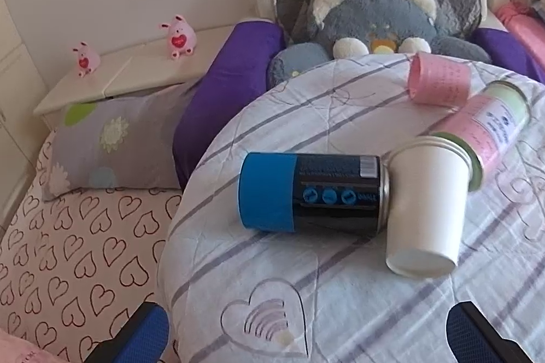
need width of the blue-and-black can at pixel [283, 192]
Use cm.
5.9 cm wide.
Give me the longest visible dimension of the blue-and-black can at pixel [283, 192]. Use cm.
It comes to about 11.3 cm.
For the pink-green canister at pixel [493, 118] and the grey plush cat at pixel [353, 22], which is farther from the camera?
The grey plush cat, by depth.
Work out how far the cup at pixel [429, 170] is from the camera's viewpoint. Use cm.
About 23.9 cm.
